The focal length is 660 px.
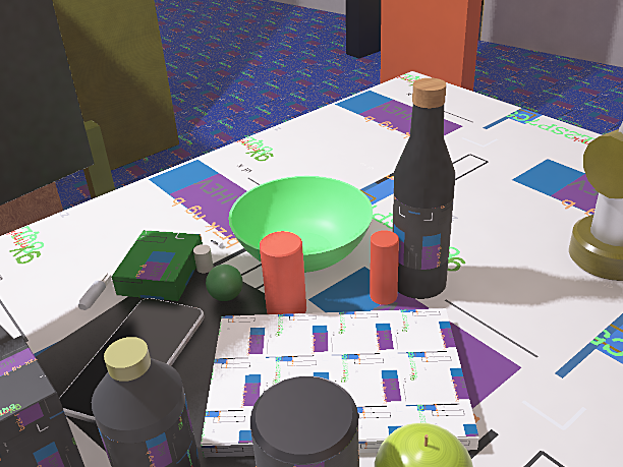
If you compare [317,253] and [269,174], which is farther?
[269,174]

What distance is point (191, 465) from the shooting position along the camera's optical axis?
0.519 metres

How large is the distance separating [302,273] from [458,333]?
16.6 cm

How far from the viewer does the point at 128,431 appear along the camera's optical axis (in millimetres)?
461

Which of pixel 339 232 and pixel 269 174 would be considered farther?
pixel 269 174

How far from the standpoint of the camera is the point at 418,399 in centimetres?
57.3

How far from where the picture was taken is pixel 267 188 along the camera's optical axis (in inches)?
31.85

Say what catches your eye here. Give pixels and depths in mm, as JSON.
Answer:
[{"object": "bowl", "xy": [305, 216], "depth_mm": 820}, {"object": "plug", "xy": [94, 291], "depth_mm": 723}, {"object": "can", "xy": [306, 450], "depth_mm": 426}]

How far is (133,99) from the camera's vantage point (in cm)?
258.2

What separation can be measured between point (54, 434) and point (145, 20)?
7.391 ft

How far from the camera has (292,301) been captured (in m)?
0.666

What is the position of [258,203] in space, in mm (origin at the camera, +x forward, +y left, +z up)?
(803, 65, 36)

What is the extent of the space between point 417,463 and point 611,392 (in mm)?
231

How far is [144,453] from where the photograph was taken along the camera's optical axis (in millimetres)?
475

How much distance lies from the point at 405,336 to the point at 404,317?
26 millimetres

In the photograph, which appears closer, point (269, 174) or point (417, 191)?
point (417, 191)

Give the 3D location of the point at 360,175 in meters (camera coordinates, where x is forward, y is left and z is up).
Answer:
(0.925, -0.069, 0.082)

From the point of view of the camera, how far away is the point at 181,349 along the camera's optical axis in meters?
0.654
